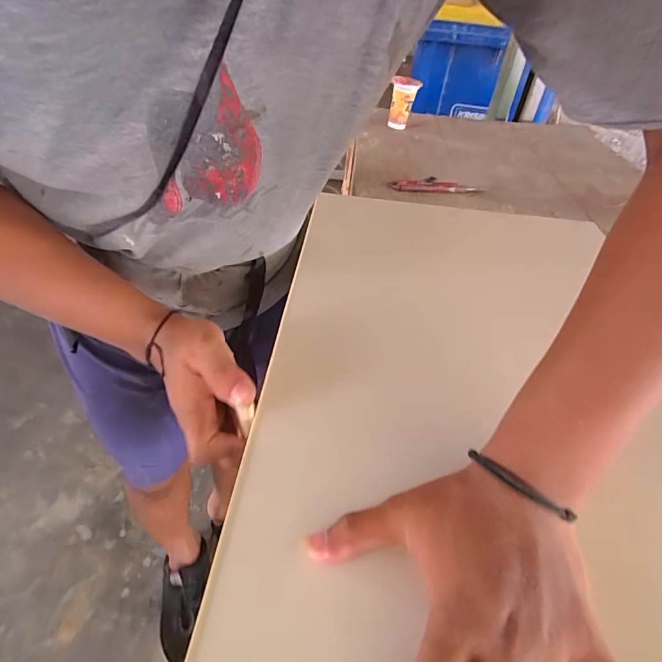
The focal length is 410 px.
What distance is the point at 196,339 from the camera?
0.979 feet

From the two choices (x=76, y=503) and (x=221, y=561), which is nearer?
(x=221, y=561)

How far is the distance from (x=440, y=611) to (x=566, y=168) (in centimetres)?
92.2

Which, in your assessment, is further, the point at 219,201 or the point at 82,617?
the point at 82,617

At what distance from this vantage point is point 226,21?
0.575 feet

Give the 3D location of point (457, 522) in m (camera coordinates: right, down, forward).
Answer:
(0.067, 0.101, 0.216)

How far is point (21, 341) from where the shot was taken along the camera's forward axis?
4.827ft

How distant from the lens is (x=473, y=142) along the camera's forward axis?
0.918 meters

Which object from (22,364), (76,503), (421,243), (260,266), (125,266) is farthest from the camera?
(22,364)

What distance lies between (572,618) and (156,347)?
0.309 metres

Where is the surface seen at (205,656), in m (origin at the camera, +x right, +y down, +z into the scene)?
(-0.059, 0.153, 0.193)

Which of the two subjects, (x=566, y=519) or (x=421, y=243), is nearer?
(x=566, y=519)

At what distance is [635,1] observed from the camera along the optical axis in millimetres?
172

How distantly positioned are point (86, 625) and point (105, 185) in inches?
40.81

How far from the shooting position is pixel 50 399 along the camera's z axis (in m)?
1.272

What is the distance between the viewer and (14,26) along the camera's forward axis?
0.515ft

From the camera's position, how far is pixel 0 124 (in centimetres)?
20.2

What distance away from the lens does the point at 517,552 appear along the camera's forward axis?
20.5 cm

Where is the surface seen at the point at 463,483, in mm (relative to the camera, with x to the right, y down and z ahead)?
(75, 86, 230)

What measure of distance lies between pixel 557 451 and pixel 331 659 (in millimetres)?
155

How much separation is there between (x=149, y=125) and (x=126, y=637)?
1.058 metres

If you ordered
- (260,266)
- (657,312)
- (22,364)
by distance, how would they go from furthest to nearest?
(22,364), (260,266), (657,312)

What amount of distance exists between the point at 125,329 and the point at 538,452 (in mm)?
305
